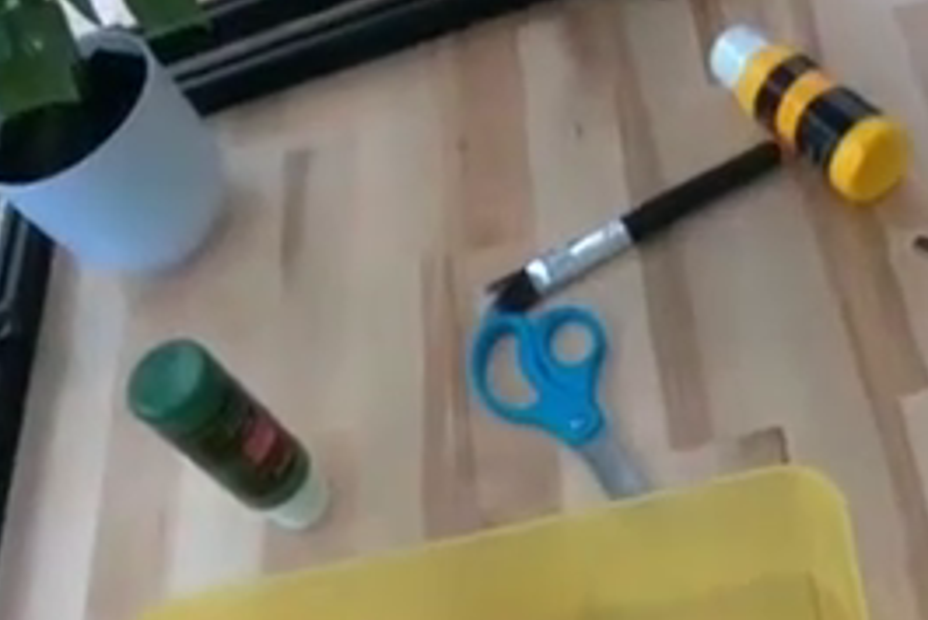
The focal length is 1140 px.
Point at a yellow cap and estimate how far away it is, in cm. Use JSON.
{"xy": [870, 166], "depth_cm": 44.3}
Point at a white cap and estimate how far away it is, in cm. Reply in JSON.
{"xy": [737, 47], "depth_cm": 48.6}
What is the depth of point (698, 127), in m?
0.510
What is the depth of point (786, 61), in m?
0.467
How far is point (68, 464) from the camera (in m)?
0.534
